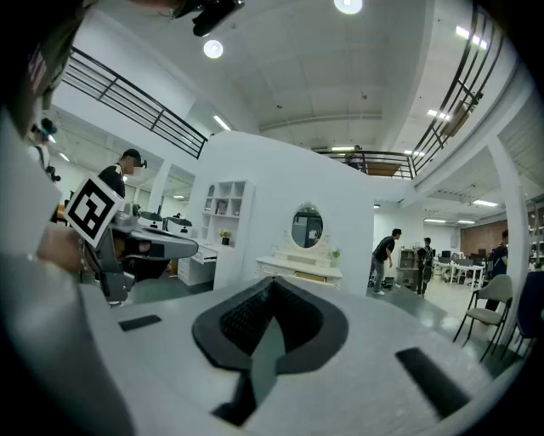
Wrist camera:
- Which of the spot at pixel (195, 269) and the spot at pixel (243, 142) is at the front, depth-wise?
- The spot at pixel (195, 269).
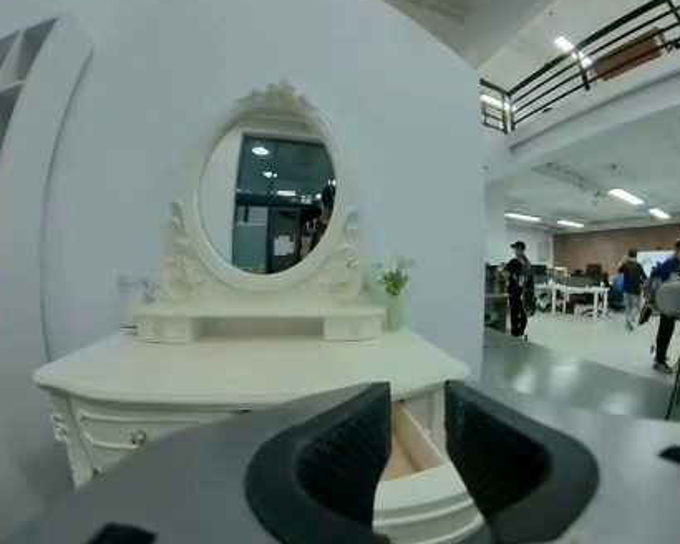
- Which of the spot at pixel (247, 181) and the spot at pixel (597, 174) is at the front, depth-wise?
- The spot at pixel (247, 181).
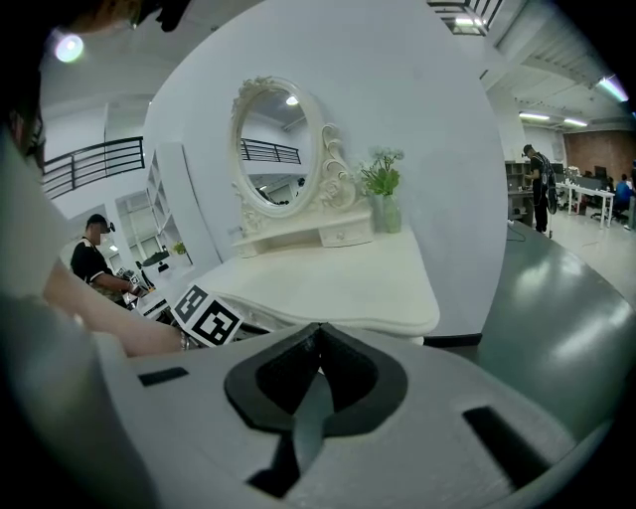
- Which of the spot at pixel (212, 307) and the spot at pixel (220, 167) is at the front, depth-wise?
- The spot at pixel (212, 307).
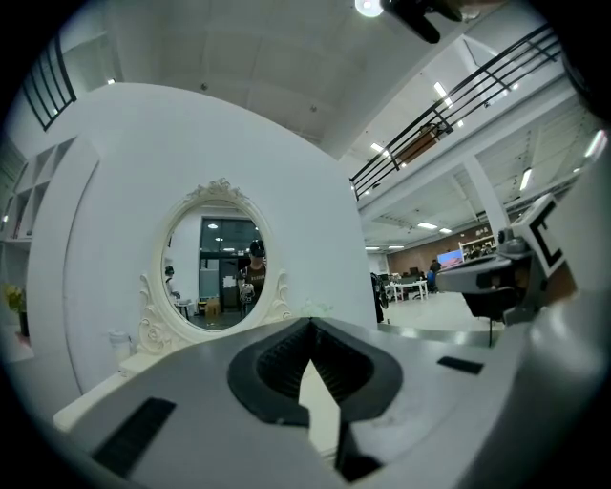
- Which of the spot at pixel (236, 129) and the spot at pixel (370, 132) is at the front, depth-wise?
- The spot at pixel (236, 129).
